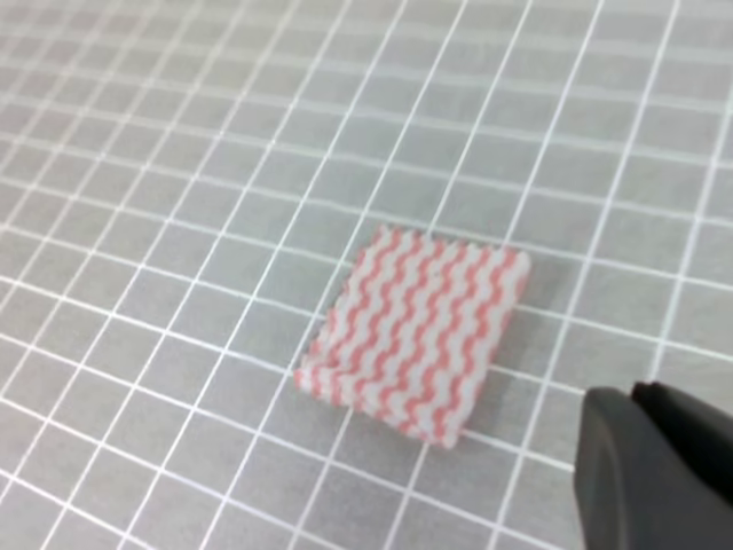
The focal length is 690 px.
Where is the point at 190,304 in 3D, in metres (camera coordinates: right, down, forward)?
(-0.106, 0.005, 0.457)

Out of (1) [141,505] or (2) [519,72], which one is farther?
(2) [519,72]

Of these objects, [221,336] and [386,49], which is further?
[386,49]

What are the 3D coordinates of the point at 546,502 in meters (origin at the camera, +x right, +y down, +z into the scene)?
(0.093, 0.099, 0.337)

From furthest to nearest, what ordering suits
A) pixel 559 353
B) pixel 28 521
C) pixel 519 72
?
pixel 519 72
pixel 28 521
pixel 559 353

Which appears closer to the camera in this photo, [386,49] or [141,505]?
[141,505]

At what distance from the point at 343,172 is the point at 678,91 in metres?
0.214

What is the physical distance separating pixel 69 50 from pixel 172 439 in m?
0.407

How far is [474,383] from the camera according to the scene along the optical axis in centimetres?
36.5

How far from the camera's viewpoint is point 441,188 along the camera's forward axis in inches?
17.41

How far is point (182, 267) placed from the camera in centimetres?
47.4

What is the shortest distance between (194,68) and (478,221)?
291mm

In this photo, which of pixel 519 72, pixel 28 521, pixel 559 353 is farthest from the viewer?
pixel 519 72

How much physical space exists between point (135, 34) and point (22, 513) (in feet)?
1.349

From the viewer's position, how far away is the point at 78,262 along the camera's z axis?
503 millimetres

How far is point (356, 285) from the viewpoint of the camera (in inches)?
16.59

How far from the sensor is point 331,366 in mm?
400

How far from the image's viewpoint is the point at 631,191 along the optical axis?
40.3cm

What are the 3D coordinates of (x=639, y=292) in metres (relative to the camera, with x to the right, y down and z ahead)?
(0.153, -0.002, 0.373)

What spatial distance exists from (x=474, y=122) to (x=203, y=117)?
213 mm

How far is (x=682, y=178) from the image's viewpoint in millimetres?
398

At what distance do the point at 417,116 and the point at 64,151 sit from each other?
0.292m

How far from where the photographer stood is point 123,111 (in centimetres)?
57.1
